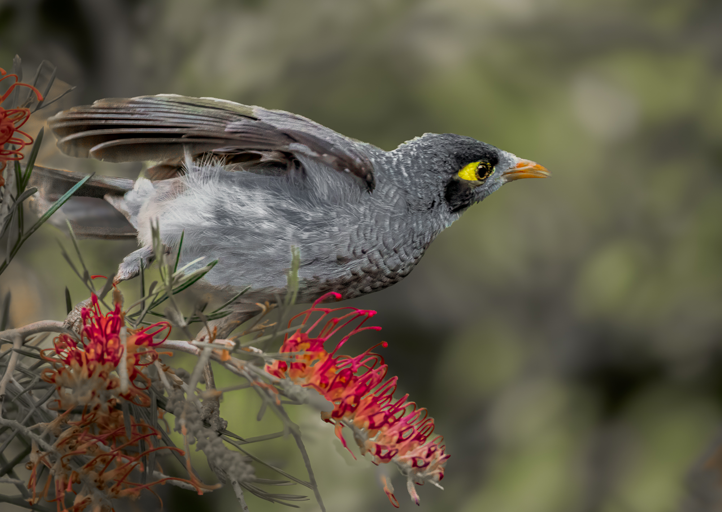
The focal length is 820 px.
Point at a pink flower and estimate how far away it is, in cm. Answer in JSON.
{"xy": [364, 399], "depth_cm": 29.2}
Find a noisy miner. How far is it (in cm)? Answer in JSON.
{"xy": [268, 192], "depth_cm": 40.4}
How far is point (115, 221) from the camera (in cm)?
45.3
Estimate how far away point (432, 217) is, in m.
0.430
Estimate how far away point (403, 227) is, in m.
0.413
